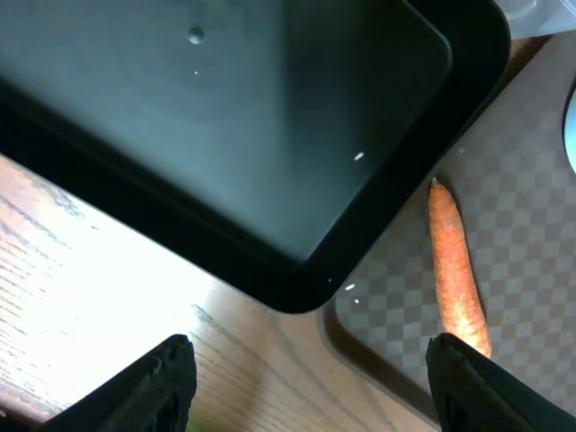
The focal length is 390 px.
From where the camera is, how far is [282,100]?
21.9cm

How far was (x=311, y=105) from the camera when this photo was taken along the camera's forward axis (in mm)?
220

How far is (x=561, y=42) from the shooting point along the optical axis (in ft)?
0.73

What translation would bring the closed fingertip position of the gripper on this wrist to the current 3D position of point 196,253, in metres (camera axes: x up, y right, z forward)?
(0.014, -0.053, 0.114)

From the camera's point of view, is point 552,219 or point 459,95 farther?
point 552,219

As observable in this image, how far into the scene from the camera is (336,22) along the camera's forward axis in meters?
0.21

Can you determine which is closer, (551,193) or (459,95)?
(459,95)

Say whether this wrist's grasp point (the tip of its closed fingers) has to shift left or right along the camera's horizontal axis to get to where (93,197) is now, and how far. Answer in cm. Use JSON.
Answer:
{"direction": "left", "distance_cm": 9.8}

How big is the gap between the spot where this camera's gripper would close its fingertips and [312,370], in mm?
193

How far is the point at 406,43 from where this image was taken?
0.22 meters

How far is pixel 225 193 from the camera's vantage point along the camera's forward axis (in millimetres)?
230

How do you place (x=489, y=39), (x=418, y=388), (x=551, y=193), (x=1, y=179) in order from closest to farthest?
(x=489, y=39), (x=1, y=179), (x=551, y=193), (x=418, y=388)

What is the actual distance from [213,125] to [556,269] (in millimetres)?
253

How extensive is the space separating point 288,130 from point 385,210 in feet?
0.23

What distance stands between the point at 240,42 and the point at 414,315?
0.669 ft

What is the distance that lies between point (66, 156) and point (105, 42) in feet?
0.20

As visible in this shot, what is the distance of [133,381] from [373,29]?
0.21m

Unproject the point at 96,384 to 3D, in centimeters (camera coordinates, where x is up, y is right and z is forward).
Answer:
(-11.0, -12.5, 25.9)

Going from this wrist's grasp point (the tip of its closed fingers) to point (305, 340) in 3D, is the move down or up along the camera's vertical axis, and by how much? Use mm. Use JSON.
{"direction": "down", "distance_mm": 51}

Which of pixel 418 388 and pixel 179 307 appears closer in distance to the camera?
pixel 179 307

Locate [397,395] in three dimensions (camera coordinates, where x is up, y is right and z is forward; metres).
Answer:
(-0.127, 0.078, 0.271)

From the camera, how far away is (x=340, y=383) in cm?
27.8

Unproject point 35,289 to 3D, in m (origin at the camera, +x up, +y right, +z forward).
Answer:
(-0.044, -0.150, 0.239)

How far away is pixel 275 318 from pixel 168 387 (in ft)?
0.59

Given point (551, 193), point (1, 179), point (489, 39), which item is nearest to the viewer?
point (489, 39)

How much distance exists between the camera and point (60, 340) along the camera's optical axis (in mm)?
249

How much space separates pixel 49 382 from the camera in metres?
0.26
